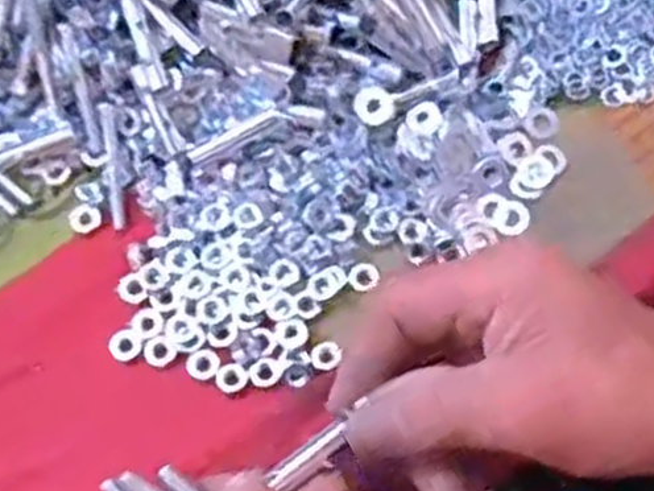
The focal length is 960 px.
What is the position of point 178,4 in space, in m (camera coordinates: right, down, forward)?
(-0.067, -0.109, 0.445)

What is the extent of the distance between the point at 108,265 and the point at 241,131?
0.087 meters

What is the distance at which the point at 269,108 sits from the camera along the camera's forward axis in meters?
0.451

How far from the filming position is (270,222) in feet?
1.457

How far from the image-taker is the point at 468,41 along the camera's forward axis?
46.9 cm

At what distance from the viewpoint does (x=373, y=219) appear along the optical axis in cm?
44.7

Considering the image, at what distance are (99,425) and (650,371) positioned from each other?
0.237 metres

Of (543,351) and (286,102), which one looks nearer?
(543,351)

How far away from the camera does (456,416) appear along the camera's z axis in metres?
0.318

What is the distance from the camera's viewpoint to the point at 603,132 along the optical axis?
0.470 m

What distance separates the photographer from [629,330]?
321 millimetres

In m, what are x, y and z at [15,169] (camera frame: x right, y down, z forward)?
(-0.146, -0.035, 0.462)

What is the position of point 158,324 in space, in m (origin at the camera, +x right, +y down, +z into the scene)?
(-0.075, 0.035, 0.436)

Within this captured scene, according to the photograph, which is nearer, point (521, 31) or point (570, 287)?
point (570, 287)

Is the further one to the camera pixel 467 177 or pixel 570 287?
pixel 467 177

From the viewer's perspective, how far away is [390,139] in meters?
0.458

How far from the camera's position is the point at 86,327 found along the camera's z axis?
1.444 ft

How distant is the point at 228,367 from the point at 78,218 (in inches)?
3.99

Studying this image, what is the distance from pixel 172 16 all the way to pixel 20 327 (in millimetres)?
157

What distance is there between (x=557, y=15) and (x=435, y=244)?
5.31 inches

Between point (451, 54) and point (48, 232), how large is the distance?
0.686 feet
